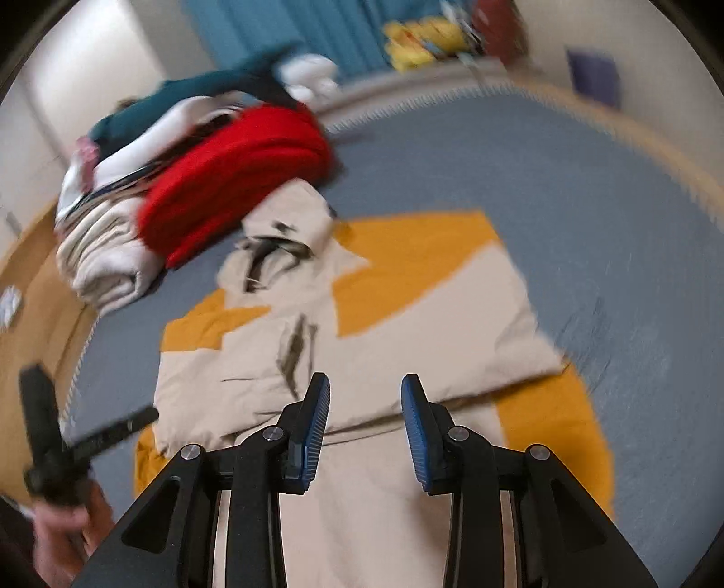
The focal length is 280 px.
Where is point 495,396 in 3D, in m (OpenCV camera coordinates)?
(0.113, 0.077, 0.211)

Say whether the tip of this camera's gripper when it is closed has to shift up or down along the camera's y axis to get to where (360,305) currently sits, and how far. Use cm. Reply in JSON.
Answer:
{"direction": "up", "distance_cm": 3.8}

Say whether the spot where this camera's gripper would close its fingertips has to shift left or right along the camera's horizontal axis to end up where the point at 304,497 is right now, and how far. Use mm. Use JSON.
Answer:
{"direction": "left", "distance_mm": 55}

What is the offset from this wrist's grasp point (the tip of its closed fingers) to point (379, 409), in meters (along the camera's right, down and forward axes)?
(0.014, 0.059, 0.116)

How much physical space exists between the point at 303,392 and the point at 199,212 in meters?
0.545

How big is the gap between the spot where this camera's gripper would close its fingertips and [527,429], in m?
0.156

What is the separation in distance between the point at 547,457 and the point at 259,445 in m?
0.089

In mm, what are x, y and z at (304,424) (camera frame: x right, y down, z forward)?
(-20, 40, 87)

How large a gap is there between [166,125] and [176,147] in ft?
0.234

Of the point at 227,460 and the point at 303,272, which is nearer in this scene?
the point at 227,460

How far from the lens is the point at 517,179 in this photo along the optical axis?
395 millimetres

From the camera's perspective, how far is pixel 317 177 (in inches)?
23.42

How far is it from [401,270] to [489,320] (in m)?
0.127

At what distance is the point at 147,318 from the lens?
0.584 meters

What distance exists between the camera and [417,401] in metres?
0.100

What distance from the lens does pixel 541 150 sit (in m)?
0.428

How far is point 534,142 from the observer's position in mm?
457

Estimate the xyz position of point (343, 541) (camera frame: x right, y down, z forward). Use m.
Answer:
(-0.017, 0.199, 0.173)

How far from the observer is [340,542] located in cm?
17.2

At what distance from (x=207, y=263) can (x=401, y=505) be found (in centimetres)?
65.2

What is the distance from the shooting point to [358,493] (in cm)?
20.0

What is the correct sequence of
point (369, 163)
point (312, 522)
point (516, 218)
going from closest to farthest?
point (312, 522) < point (516, 218) < point (369, 163)

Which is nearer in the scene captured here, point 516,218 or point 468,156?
point 516,218

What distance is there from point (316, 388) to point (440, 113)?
0.938 m

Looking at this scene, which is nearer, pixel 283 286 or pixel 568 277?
pixel 568 277

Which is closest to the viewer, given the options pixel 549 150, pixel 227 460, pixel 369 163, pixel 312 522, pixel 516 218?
pixel 227 460

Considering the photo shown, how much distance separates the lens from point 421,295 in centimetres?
30.5
